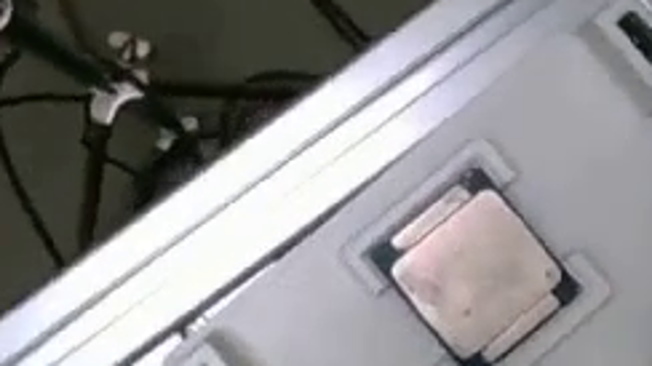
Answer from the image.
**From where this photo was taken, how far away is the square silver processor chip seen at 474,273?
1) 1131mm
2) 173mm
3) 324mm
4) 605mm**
3

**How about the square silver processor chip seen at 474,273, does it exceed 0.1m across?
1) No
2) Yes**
1

